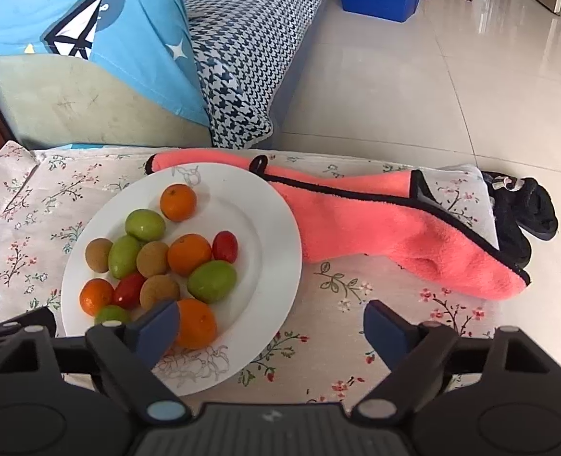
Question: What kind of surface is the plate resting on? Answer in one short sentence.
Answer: The plate is resting on a pale cloth with a floral print.

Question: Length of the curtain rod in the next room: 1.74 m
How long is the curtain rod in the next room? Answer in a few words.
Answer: 1.74 m long

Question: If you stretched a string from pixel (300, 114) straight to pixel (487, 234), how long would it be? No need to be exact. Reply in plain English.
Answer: Around 777 mm, point to point.

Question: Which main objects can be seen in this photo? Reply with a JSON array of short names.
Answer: ["plate", "toy fruits", "coral towel", "floral tablecloth", "gripper", "black shoes", "blue container", "blue patterned fabric", "houndstooth fabric"]

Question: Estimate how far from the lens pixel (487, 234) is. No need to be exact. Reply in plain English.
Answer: Estimated at 290 mm.

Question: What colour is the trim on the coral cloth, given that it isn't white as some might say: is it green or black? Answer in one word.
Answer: Black

